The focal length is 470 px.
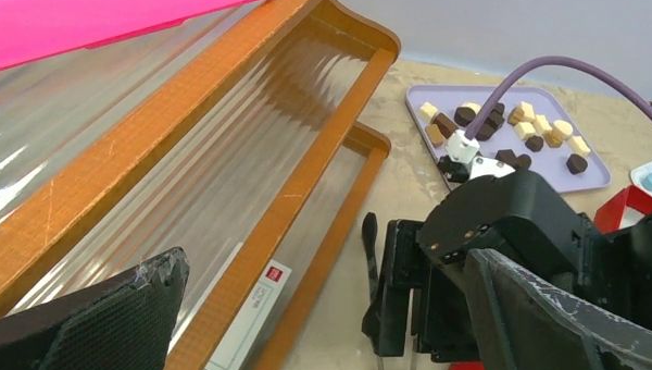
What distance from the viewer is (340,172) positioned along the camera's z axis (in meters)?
0.578

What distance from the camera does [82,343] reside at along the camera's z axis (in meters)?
0.092

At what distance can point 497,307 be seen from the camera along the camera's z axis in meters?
0.116

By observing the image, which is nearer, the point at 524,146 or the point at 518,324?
the point at 518,324

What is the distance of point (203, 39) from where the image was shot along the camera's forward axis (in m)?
0.236

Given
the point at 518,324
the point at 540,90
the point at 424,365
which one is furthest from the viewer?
the point at 540,90

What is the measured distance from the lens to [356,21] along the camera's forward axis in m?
0.481

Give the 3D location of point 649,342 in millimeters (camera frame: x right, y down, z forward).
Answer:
(52, 25, 71)

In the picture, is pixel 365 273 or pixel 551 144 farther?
pixel 551 144

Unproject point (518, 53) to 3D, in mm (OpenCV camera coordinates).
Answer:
(344, -233, 802)

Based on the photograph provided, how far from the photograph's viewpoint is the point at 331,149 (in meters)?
0.382

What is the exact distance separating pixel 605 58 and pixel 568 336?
0.921 meters

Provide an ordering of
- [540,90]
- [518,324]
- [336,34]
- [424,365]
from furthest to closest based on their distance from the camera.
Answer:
[540,90]
[336,34]
[424,365]
[518,324]

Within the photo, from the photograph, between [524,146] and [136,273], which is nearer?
[136,273]

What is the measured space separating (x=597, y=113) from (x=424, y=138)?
0.406 metres

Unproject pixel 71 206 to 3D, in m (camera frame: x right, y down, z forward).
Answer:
(-0.080, 0.007, 0.152)

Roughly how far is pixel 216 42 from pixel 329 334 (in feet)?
1.047

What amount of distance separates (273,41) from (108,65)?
0.077 m

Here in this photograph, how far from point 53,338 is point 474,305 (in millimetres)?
106

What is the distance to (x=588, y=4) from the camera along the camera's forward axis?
732 millimetres

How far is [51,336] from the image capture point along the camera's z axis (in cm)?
8.3

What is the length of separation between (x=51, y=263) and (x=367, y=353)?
0.358 metres

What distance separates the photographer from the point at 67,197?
0.154m
